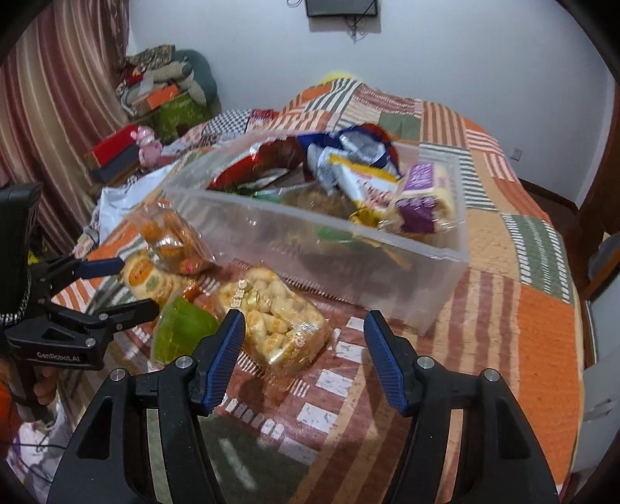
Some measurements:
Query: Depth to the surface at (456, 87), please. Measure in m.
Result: about 0.925 m
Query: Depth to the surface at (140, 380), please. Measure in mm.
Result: about 61 mm
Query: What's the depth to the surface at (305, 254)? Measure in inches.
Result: about 6.2 in
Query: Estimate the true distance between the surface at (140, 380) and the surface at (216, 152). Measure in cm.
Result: about 24.7 cm
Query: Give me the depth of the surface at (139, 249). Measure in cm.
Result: about 24.8 cm
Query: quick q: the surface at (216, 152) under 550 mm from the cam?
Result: yes
